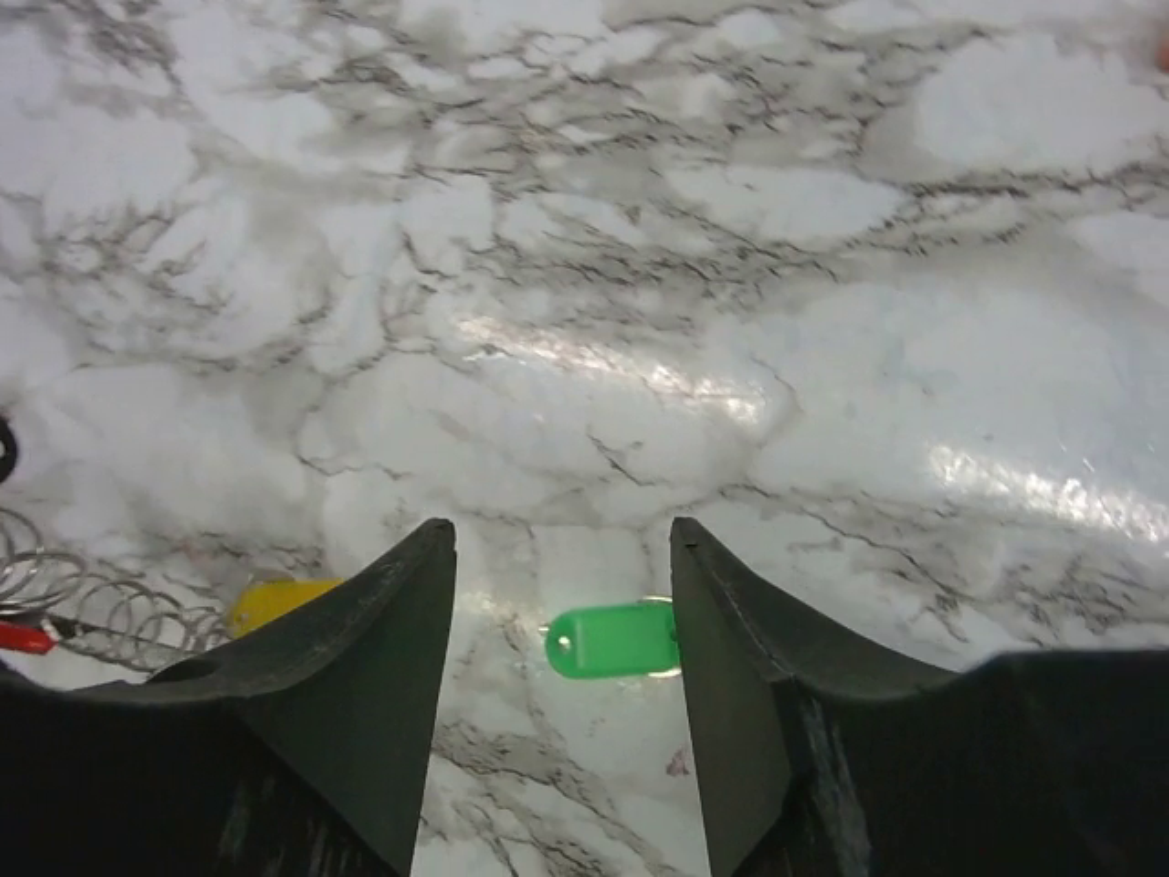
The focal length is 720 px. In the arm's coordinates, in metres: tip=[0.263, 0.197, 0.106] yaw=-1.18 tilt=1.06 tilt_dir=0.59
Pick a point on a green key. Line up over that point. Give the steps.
Green key: at (631, 638)
Where the gripper would land: (667, 543)
Offset right in the image ≈ -0.011 m
Offset up in the image ≈ -0.030 m
Image right, in the arm's axes = (cos(yaw), sin(yaw)) = (cos(-1.18), sin(-1.18)) = (0.381, -0.925)
Image up, in the arm's axes = (-sin(yaw), cos(yaw)) = (0.925, 0.381)
Move = offset right · image right + offset up · image up = -0.011 · (0.381, -0.925) + (-0.030) · (0.925, 0.381) = (-0.032, -0.001) m
Target = tip + move = (0.263, 0.197) + (-0.032, -0.001) = (0.231, 0.196) m
Distance to move = √((-0.032)² + (-0.001)²) = 0.032 m
Lined up before moving (within 0.02 m)? 0.032 ≥ 0.02, so no
